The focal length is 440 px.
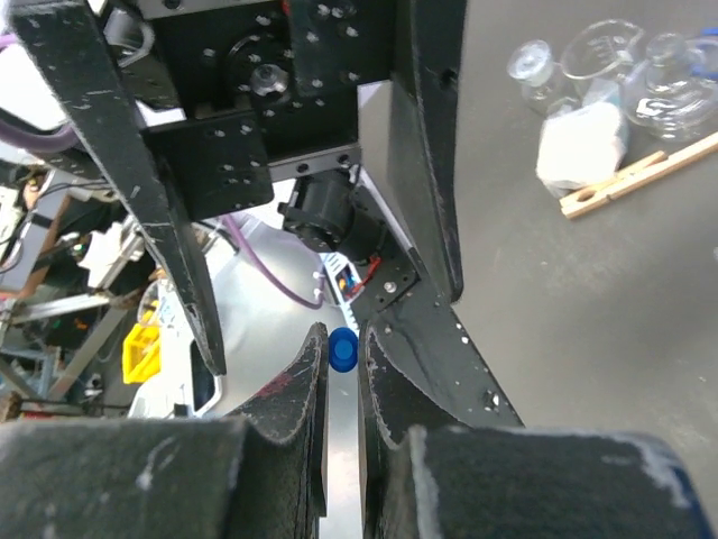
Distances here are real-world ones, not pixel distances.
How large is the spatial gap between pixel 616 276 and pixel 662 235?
4.8 centimetres

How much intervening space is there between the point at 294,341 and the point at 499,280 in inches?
12.55

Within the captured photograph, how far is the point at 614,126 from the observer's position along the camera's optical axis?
1.246 ft

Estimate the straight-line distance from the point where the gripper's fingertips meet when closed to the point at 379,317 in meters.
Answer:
0.388

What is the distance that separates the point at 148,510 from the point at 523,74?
0.453m

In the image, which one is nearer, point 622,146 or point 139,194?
point 139,194

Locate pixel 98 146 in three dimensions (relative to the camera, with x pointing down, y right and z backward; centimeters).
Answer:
(-3.9, -8.1, -13.5)

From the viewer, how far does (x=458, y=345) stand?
452 mm

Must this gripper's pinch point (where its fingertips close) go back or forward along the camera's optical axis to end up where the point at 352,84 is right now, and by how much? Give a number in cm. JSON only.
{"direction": "forward", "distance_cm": 2.3}

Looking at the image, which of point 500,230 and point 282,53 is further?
point 500,230

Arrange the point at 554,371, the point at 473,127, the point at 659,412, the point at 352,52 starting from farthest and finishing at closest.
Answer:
the point at 473,127 > the point at 554,371 > the point at 659,412 > the point at 352,52

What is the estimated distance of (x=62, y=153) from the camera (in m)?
0.423

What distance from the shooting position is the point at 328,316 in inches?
23.86

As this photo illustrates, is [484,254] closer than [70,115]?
No

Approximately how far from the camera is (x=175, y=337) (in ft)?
2.841

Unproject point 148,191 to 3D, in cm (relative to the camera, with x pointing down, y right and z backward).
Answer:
(-2.6, -6.8, -14.1)

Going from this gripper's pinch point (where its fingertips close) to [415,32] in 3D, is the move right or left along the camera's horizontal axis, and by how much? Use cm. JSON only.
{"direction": "right", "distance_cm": 2.2}

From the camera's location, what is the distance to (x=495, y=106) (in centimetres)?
52.7

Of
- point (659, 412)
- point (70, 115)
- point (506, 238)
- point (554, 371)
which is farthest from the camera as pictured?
point (506, 238)

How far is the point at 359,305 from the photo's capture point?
563 millimetres

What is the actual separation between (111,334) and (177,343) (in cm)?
295.4

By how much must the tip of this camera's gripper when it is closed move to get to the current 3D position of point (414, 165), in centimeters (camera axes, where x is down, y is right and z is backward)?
(-6.2, 2.5, -2.1)

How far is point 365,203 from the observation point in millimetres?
609

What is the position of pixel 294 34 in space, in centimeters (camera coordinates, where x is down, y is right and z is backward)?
(-8.2, -2.2, -14.9)

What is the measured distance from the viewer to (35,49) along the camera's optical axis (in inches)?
4.65

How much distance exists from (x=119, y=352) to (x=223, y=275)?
2.775 metres

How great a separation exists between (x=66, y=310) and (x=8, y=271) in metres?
2.414
